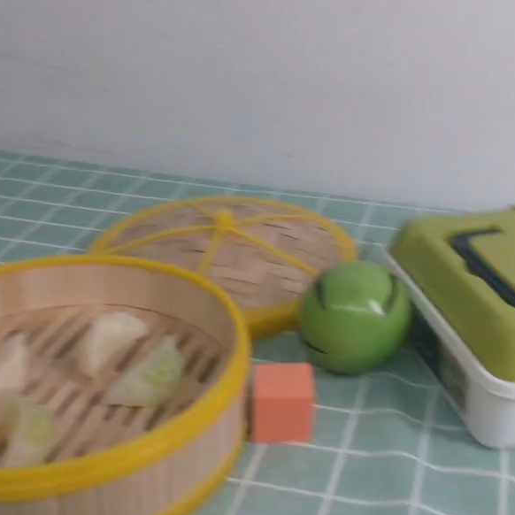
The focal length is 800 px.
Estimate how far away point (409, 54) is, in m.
0.718
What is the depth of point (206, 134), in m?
0.815
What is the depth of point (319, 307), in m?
0.512
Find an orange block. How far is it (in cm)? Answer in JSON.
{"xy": [280, 383], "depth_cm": 47.7}
